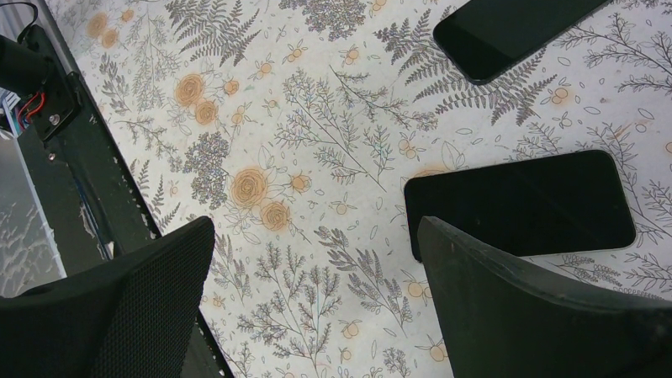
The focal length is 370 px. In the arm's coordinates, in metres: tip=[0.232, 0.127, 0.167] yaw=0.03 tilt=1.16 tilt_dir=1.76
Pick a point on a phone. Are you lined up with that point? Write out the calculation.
Phone: pixel (542, 205)
Spot straight below the gripper: (388, 250)
Offset right in the picture ≈ 0.114 m
Offset up in the picture ≈ 0.027 m
Picture right, in the arm's axes = (cos(yaw), sin(yaw)) = (cos(0.03), sin(0.03)) = (1.000, 0.030)
Picture up, in the arm's axes = (-sin(yaw), cos(yaw)) = (-0.030, 1.000)
Move = offset right * picture right + offset up * picture up = 0.114 * (1.000, 0.030) + 0.027 * (-0.030, 1.000) = (0.113, 0.030) m
Target = tip + move = (0.232, 0.127) + (0.113, 0.030) = (0.345, 0.157) m
Length of the move = sqrt(0.113^2 + 0.030^2) = 0.117 m
Lined up (within 0.02 m)? 0.117 >= 0.02, so no
